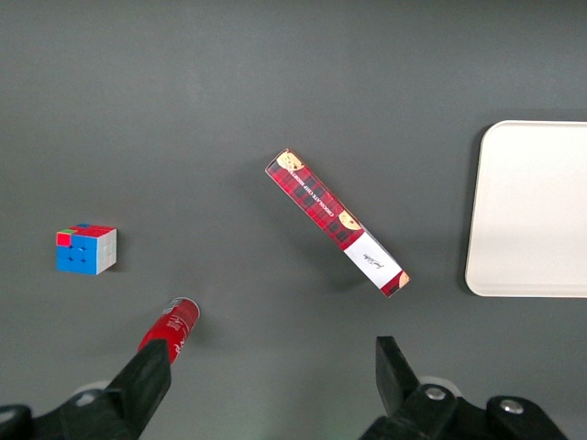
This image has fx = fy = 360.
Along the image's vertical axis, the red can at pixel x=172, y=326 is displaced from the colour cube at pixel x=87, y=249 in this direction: down.
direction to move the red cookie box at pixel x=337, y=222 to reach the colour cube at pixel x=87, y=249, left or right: left
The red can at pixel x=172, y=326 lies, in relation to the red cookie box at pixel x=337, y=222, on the left side of it in the image.
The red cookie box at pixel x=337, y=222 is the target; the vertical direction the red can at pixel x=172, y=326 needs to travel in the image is up.
